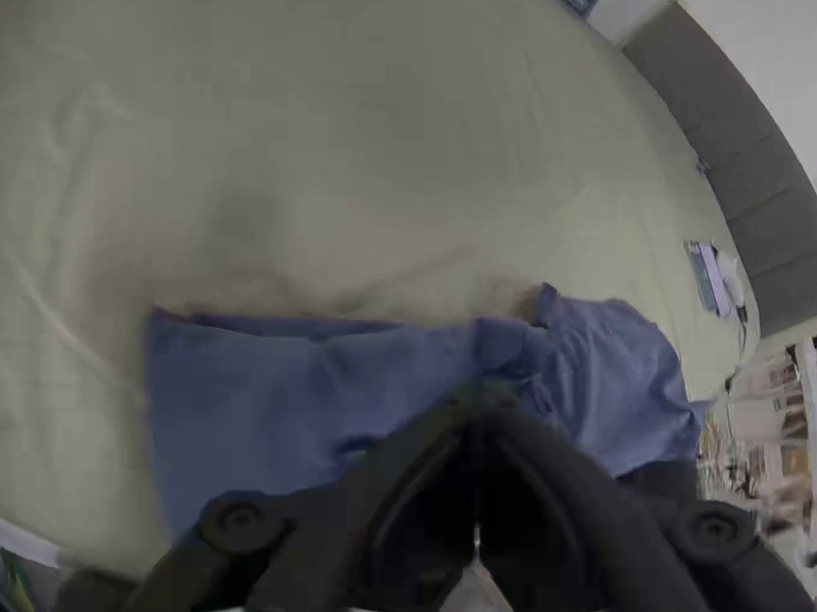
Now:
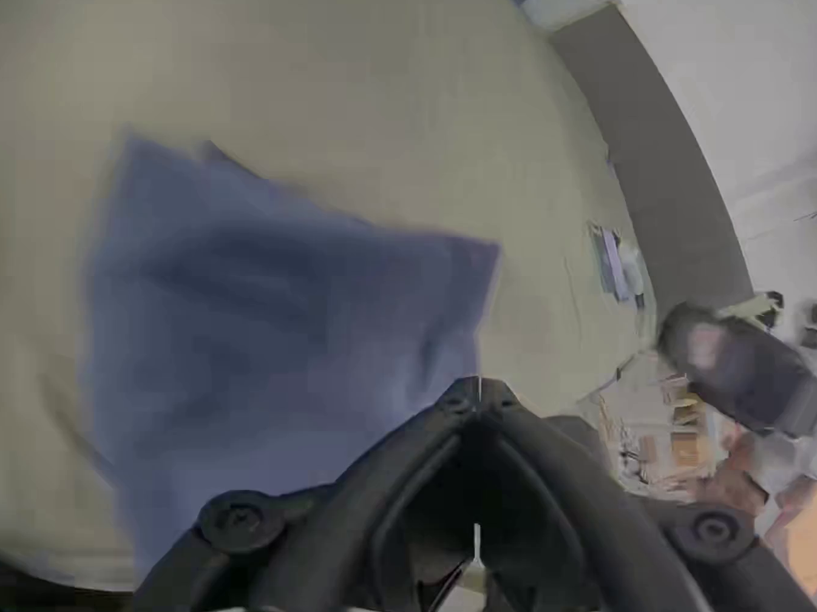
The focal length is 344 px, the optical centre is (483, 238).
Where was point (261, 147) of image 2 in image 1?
[370, 242]
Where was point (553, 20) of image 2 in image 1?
[622, 28]
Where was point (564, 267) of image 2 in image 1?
[661, 293]
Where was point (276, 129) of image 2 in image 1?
[380, 222]
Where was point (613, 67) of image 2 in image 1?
[688, 68]
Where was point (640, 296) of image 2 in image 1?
[741, 307]
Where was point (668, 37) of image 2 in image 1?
[735, 24]
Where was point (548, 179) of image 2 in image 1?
[639, 205]
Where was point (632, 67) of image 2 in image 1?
[706, 65]
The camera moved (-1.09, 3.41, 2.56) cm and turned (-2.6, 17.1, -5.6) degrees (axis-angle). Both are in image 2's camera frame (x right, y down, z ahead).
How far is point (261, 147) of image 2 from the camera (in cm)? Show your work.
In image 1: (370, 242)
Lens distortion: too large to triangulate
Depth ~ 16.6 cm
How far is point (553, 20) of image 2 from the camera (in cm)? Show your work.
In image 1: (622, 28)
Lens distortion: too large to triangulate
Depth ~ 118.3 cm
